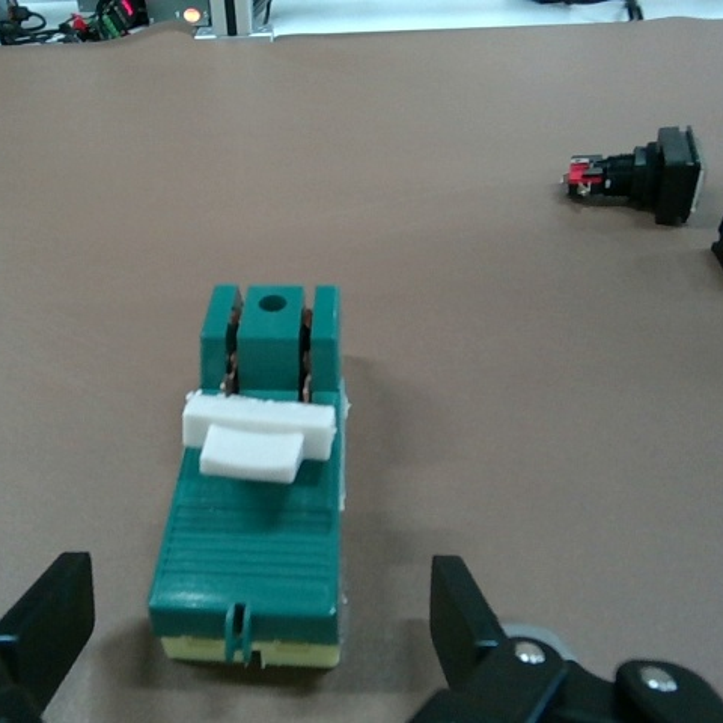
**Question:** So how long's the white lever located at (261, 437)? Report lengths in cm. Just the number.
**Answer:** 3.7

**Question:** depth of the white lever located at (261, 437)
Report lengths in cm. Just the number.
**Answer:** 14.2

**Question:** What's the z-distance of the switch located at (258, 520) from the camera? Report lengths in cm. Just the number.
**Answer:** 14.4

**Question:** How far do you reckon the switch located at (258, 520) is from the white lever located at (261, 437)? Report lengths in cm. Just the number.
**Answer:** 2.1

